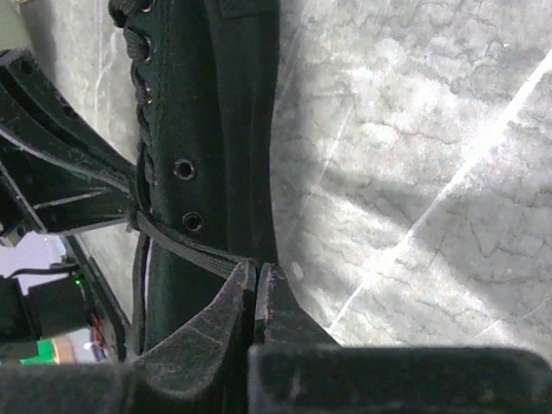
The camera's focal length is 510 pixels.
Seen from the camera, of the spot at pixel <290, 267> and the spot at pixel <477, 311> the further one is the spot at pixel <290, 267>.
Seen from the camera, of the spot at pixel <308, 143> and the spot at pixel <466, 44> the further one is the spot at pixel <308, 143>.
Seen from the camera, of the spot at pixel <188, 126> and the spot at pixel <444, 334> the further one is the spot at pixel <188, 126>.
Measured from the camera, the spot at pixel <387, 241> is 6 inches away.
